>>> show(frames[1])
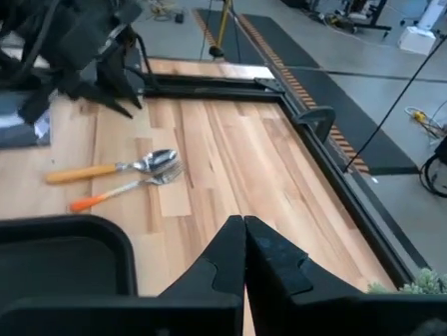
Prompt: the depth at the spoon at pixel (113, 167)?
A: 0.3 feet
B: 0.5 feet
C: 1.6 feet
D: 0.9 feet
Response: C

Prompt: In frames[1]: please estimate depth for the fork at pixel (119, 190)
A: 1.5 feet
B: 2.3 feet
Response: A

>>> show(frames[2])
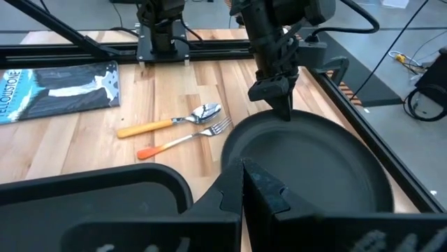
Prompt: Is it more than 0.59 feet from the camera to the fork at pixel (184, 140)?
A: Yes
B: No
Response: A

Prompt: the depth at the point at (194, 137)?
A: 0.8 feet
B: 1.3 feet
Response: B

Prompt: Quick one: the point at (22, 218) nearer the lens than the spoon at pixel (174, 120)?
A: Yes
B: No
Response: A

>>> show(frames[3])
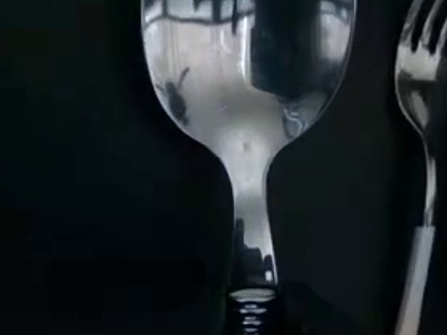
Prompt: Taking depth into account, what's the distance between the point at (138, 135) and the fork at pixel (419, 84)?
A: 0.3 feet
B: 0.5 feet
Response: A

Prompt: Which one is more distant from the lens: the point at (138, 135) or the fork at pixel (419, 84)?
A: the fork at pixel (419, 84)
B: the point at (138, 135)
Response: A

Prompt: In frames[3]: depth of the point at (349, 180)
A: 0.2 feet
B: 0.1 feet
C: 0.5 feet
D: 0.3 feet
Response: C

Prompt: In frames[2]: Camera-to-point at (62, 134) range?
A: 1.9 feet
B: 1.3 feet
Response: B

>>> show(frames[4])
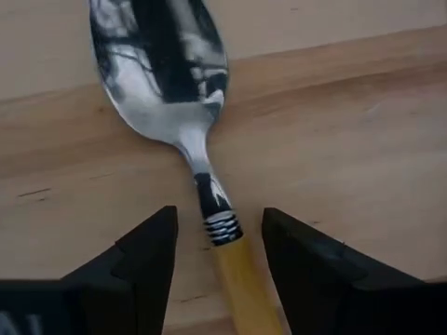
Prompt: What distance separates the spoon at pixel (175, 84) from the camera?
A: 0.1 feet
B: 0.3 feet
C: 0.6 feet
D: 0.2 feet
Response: B

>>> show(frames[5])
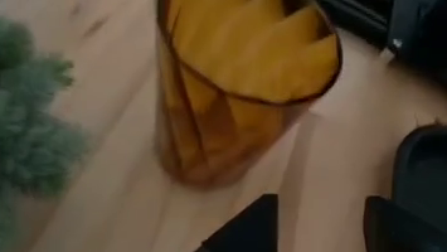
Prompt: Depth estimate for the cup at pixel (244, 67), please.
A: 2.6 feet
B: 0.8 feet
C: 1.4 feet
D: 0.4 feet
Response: B

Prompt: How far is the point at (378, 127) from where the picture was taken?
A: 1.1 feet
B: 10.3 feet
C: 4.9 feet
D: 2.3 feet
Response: A

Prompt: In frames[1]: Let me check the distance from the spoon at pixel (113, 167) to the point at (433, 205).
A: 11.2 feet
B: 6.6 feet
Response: B

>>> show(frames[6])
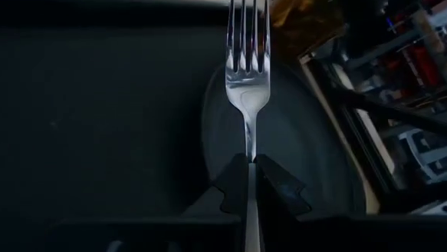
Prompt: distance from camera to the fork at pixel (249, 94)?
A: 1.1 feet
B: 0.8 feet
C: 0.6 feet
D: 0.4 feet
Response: D

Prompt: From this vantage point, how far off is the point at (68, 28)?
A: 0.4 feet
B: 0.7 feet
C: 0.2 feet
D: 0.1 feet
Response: B

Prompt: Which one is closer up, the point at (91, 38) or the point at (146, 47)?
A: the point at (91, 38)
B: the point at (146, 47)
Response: A

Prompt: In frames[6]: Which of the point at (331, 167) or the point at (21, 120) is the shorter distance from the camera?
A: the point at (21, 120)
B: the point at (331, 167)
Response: A

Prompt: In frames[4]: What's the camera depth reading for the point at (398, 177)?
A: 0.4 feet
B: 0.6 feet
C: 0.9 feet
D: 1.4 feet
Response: A

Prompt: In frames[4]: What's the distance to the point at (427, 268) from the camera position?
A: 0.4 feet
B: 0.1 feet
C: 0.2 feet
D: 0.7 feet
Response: A

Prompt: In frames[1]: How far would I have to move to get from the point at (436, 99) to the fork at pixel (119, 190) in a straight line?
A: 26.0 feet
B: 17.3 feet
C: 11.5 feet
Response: C

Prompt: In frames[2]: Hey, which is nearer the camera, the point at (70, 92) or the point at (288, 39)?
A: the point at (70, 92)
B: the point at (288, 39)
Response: B

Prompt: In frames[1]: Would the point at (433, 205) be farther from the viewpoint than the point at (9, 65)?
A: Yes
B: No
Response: A

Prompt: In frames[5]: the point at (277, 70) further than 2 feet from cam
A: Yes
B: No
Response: B

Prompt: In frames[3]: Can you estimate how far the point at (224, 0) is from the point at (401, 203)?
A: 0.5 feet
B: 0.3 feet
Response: B

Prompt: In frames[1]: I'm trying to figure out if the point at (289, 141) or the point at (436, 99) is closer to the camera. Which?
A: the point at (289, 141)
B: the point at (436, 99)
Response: A

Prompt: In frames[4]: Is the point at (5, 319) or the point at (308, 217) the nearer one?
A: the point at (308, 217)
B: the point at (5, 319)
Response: B

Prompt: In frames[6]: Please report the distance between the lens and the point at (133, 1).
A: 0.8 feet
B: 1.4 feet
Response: A

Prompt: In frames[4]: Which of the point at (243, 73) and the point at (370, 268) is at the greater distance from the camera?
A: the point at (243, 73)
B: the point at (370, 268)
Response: A

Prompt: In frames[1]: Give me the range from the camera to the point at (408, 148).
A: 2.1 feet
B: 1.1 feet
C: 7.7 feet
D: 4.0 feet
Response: C

